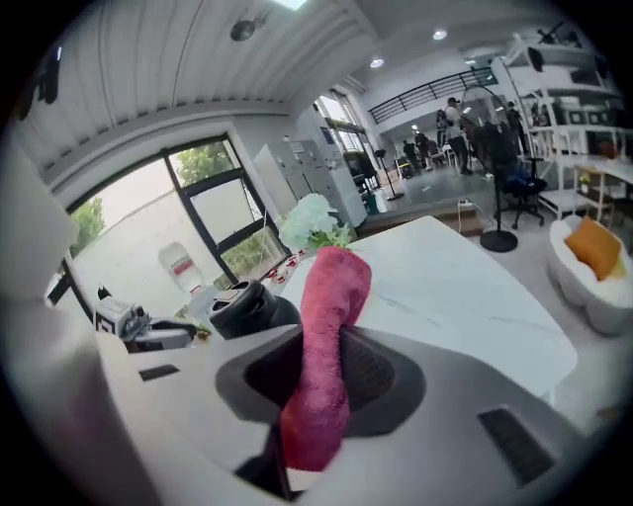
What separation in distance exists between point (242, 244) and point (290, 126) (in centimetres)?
227.2

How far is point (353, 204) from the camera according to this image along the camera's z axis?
2467mm

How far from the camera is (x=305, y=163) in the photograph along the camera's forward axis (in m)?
1.818

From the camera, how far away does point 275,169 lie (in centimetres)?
156.7

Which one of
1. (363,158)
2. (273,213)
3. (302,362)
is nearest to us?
(302,362)

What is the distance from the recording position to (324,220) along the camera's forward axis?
265 mm

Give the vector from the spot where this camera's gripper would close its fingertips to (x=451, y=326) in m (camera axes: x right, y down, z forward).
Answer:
(0.239, 0.082, 0.095)

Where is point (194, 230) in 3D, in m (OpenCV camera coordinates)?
(-1.552, -0.252, 1.477)

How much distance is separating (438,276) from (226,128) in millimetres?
2841

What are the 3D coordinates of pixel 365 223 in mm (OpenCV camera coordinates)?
(765, -492, 2574)

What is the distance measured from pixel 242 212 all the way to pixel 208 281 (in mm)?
1154

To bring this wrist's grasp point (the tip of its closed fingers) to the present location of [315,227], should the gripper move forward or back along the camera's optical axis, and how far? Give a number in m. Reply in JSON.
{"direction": "forward", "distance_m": 0.157}

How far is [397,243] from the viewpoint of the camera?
537mm

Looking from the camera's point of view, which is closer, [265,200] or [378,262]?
[378,262]

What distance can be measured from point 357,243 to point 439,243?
14.18 inches

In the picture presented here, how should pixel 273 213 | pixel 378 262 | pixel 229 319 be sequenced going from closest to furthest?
1. pixel 229 319
2. pixel 378 262
3. pixel 273 213

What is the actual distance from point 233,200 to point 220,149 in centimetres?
83.9

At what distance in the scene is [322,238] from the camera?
280 mm

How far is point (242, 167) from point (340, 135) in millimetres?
3477

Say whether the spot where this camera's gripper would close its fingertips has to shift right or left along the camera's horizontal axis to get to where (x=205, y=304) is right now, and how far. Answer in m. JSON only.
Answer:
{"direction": "left", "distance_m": 1.002}

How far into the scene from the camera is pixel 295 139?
2295 mm

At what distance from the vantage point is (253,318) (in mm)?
175

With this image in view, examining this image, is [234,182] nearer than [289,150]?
No

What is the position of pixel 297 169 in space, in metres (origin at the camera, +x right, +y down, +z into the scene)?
(-0.314, -1.026, 1.714)

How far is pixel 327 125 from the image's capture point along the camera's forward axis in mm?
3364

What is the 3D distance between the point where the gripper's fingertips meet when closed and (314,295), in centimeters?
2.0

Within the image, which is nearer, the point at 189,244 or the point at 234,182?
the point at 189,244
